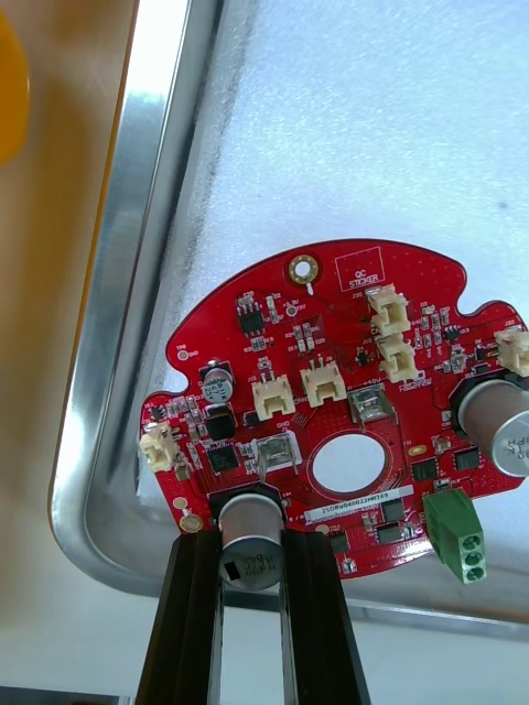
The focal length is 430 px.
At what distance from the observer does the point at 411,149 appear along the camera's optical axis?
0.443 feet

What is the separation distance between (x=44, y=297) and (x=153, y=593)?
0.114 m

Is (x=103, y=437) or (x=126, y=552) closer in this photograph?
(x=103, y=437)

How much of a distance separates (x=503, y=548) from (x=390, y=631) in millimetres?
75

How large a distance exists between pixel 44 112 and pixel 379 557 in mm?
166

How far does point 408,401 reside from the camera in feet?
0.374

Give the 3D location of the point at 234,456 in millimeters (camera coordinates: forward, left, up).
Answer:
(115, 5, -31)

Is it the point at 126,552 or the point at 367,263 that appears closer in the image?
the point at 367,263

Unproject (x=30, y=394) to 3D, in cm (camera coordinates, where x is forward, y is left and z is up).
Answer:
(15.8, 8.2, -1.9)

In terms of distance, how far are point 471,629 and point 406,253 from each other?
0.576 ft

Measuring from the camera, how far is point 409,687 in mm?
247

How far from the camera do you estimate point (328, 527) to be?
0.126 metres

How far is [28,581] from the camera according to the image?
0.620 feet

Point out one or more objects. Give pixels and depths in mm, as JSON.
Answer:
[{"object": "circuit board", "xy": [332, 375], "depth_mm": 107}]

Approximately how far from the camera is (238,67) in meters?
0.122

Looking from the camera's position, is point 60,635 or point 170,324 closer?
point 170,324

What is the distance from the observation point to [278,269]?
10.1 cm

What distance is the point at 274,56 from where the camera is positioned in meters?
0.122
